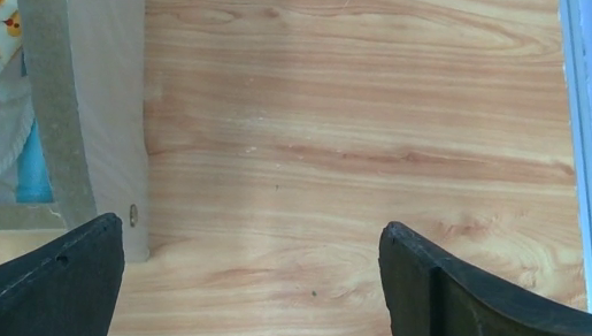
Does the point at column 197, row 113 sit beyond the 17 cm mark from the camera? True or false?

true

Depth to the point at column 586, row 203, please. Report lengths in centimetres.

42.8 cm from the camera.

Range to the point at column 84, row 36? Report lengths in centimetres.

Estimated at 14.2 cm.

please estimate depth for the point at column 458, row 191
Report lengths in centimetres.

It's roughly 40.0 cm from the lens.

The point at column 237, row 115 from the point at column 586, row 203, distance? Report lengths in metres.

I get 0.304 m.

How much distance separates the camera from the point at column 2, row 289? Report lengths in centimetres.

It's roughly 8.6 cm from the lens.

